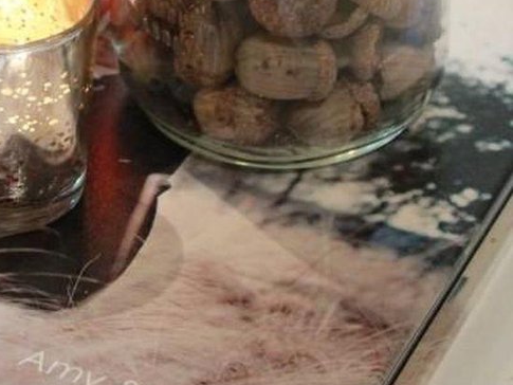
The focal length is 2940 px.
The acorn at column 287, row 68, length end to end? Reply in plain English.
At its longest, the acorn at column 287, row 68 measures roughly 2.8 cm.

